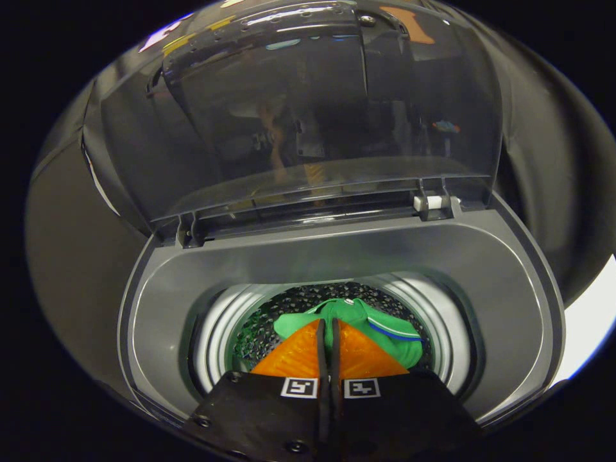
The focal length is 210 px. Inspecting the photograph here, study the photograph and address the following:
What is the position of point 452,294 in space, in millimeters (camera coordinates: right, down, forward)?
(138, 70, 158)

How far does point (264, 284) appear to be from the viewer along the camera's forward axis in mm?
211

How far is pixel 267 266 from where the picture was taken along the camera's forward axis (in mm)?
189

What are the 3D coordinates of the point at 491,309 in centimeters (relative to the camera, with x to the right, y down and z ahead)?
(14.8, 7.4, 11.1)

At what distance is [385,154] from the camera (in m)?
0.14

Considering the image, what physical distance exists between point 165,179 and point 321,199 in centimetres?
15.5

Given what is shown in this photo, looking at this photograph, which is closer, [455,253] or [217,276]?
[455,253]

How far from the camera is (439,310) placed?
6.10 inches

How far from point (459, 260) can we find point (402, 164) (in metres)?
0.11

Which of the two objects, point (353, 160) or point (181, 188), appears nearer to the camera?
point (353, 160)

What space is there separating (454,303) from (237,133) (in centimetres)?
25.6

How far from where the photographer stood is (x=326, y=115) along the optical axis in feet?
0.42

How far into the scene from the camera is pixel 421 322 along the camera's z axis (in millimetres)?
155

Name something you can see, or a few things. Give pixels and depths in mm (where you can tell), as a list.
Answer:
- drum (276, 314)
- grey plastic top-loading washing machine (341, 263): 180 mm

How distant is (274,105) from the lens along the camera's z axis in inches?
4.82

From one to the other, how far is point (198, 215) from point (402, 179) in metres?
0.19

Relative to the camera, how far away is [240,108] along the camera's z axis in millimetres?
123

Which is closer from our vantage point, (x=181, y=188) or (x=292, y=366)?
(x=292, y=366)
